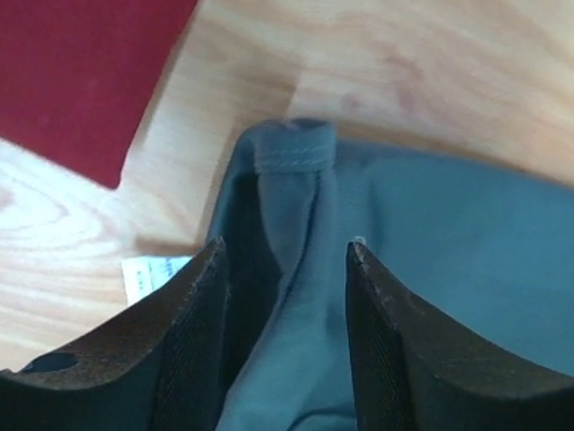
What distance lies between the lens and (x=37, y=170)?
195 millimetres

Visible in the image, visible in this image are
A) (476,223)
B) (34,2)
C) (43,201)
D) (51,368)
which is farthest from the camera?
(476,223)

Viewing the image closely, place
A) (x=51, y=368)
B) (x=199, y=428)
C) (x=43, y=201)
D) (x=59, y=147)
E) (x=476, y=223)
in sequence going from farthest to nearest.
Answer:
(x=476, y=223)
(x=43, y=201)
(x=59, y=147)
(x=199, y=428)
(x=51, y=368)

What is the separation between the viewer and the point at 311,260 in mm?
187

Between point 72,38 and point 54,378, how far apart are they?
0.351ft

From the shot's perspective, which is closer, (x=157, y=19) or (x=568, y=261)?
(x=157, y=19)

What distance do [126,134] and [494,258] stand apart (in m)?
0.150

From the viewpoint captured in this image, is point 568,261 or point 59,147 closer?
point 59,147

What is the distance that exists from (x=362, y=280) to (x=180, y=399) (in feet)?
0.149

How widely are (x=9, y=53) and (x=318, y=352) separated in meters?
0.141

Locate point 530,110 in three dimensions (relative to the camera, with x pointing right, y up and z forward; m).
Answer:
(0.093, 0.040, 0.214)

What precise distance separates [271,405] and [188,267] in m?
0.106

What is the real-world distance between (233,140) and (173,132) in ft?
0.069

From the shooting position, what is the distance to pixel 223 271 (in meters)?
0.136

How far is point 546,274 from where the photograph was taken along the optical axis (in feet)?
0.772

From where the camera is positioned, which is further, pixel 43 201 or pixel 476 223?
pixel 476 223

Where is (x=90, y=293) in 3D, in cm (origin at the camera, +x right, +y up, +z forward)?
(-7.3, -2.9, 21.5)

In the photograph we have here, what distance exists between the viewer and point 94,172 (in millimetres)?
167

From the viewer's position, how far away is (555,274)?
9.29 inches

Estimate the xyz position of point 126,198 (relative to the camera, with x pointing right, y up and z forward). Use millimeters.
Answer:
(-57, 6, 203)

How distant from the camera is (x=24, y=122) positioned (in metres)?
0.157

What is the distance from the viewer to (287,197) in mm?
185

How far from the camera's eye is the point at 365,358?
0.370 ft
